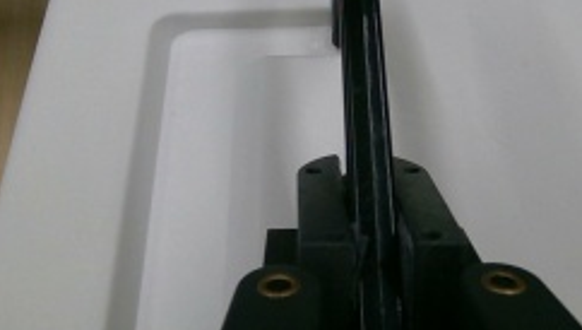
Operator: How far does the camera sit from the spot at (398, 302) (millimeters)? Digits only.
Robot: 80
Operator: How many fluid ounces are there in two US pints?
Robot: 32 US fluid ounces
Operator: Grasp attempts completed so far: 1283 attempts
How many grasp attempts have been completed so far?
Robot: A total of 1283 grasp attempts have been completed so far.
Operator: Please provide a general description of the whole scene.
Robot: A black gripper with two brass-coloured rings extends into view from the bottom of the image, with a long, dark, glossy part running up from its centre. Behind it is a smooth white surface with a rounded, recessed outline. A strip of brownish background is visible at the left edge.
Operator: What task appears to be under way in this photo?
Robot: The gripper is positioned over a white surface, but the specific task cannot be determined from this view.
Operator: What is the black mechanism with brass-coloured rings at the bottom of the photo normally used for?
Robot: Gripping and holding objects
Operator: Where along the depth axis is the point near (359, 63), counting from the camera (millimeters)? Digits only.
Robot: 103
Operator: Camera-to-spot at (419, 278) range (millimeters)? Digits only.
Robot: 76
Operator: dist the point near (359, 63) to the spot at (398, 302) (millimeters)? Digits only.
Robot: 47
